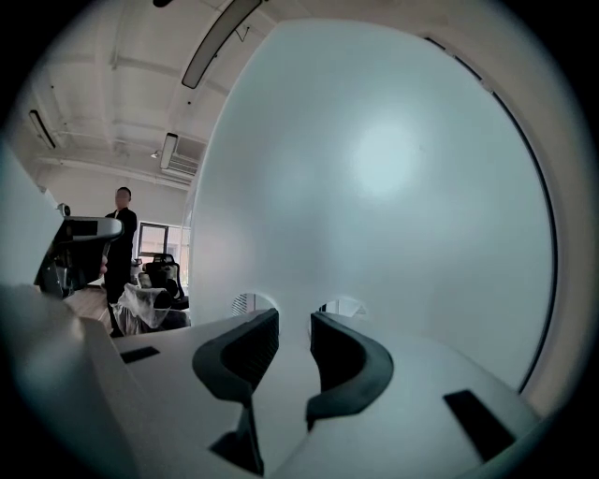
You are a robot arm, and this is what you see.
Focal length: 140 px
From the viewpoint of this photo, the surface at column 193, row 139 is 8 feet away.
The surface at column 198, row 144 sits 8 feet from the camera.
